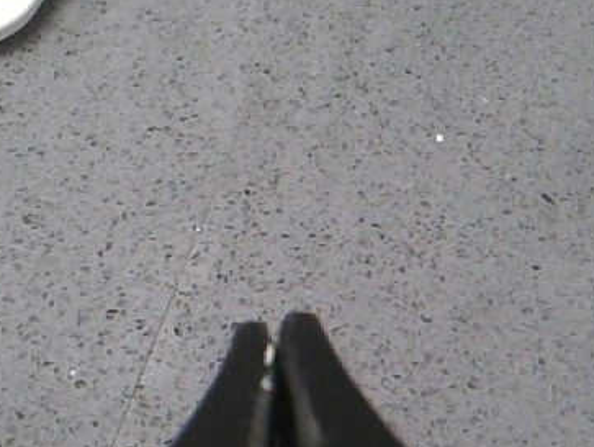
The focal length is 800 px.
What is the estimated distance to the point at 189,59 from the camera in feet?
1.06

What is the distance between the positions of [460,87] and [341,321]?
0.13 m

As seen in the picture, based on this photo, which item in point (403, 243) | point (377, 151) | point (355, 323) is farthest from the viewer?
point (377, 151)

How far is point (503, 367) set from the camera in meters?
0.27

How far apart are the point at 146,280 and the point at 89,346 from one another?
0.03 m

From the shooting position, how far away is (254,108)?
0.31 metres

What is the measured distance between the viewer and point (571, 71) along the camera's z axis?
1.152ft

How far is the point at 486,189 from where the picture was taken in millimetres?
308

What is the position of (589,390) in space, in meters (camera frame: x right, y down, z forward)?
(0.094, 0.053, 0.267)

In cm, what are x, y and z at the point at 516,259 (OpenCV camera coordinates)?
(7.9, 1.3, 29.1)

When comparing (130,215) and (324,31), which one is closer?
(130,215)

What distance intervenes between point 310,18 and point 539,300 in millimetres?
155

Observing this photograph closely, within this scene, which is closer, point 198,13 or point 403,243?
point 403,243

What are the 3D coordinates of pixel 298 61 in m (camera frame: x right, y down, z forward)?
(0.001, -0.068, 0.332)

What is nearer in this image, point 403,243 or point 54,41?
point 403,243

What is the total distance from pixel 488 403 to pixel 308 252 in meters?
0.08

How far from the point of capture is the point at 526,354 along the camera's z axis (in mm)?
271

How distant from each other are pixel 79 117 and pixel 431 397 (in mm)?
162

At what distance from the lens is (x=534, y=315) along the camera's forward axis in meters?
0.28

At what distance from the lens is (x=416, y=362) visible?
0.26 metres

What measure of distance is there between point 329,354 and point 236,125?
215 millimetres

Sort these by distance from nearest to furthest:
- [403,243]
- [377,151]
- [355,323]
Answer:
[355,323]
[403,243]
[377,151]

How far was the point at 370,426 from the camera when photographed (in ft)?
0.28
